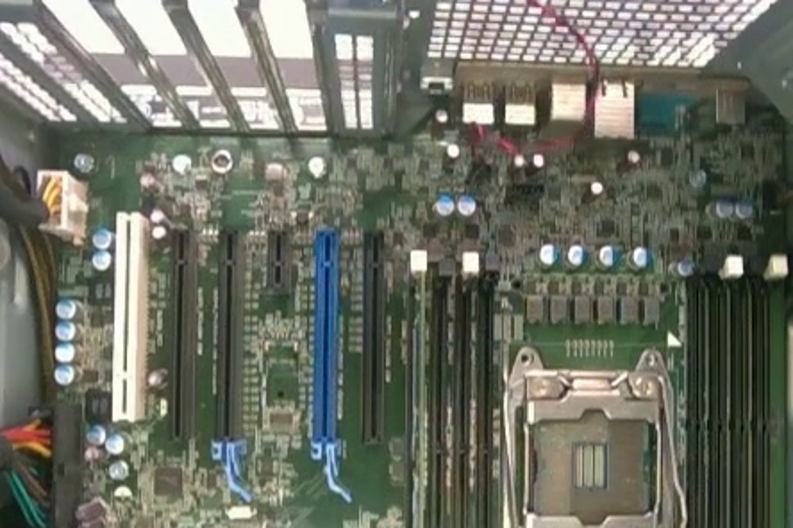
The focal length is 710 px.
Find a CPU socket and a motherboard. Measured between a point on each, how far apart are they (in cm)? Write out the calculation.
CPU socket: pixel (593, 491), depth ≈ 30.9 cm
Motherboard: pixel (454, 363), depth ≈ 30.8 cm
Offset across the image ≈ 8.3 cm
Depth offset = 30.9 − 30.8 = 0.1 cm
Total distance = √(offset across the image² + depth offset²) = √(8.3² + 0.1²) = 8.3 cm
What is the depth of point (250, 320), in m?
0.30
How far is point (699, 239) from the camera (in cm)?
31.7
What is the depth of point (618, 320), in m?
0.31
